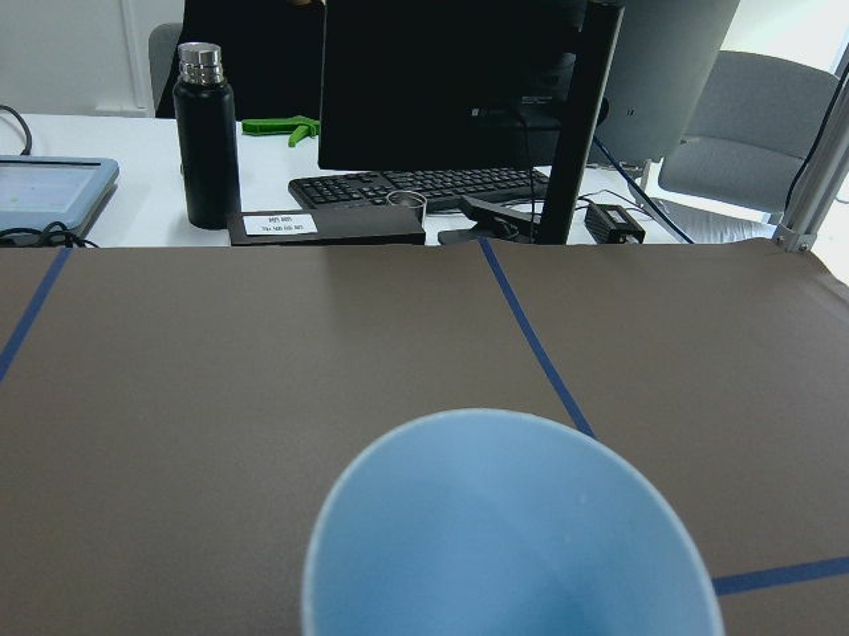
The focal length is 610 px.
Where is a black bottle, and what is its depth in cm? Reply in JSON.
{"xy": [204, 111], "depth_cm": 73.2}
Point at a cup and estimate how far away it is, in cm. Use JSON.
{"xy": [411, 199], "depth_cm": 86.3}
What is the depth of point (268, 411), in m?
0.415
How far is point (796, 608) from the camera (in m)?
0.334
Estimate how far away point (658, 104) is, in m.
0.793
